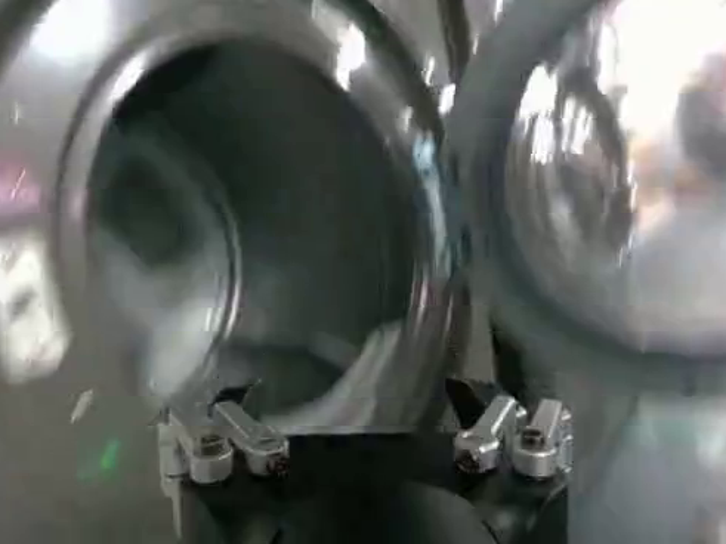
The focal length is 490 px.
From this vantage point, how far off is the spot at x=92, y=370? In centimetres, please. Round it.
33 cm.

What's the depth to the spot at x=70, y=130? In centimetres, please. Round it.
32 cm.

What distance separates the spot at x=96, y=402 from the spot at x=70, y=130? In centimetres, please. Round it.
19 cm.

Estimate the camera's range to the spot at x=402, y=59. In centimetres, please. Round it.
62 cm.

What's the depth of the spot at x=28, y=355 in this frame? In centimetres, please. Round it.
31 cm.

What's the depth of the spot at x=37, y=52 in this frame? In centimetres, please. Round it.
31 cm.

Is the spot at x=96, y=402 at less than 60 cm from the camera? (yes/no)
Yes.

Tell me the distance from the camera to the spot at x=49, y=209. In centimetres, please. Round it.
32 cm.

